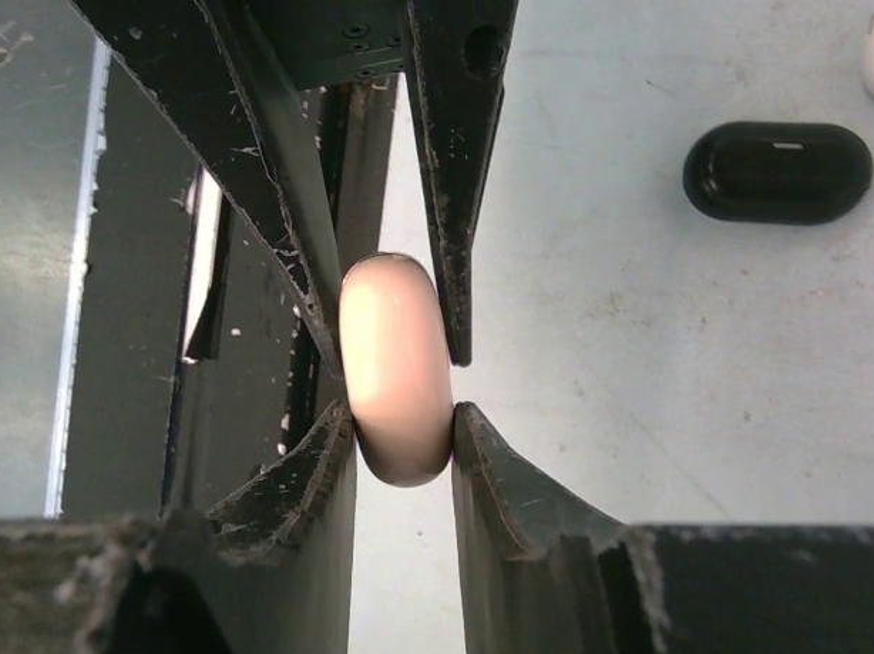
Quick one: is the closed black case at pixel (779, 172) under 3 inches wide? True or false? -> True.
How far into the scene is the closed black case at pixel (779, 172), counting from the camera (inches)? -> 9
